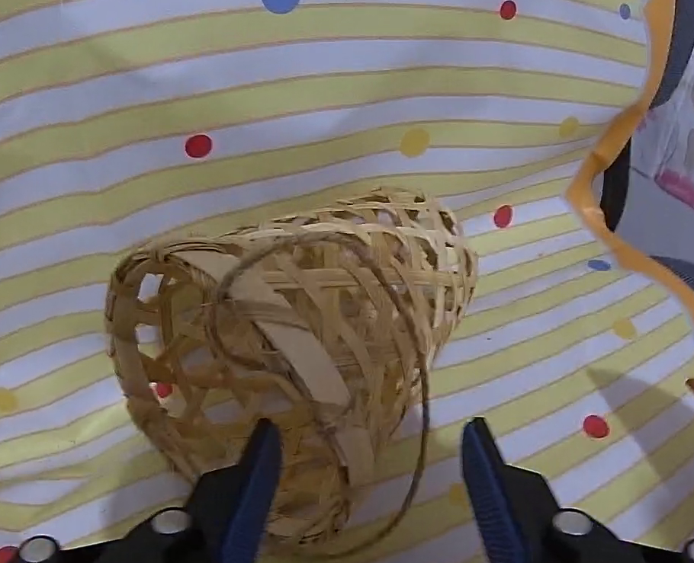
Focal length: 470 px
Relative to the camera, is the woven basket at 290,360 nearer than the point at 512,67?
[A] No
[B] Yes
B
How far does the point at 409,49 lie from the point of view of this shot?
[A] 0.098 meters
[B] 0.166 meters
B
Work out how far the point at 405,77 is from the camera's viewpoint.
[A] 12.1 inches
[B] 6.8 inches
B
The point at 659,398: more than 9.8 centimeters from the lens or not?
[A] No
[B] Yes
B
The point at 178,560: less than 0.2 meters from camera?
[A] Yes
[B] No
A
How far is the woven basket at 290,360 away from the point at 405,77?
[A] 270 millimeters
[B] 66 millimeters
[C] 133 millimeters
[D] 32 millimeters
C
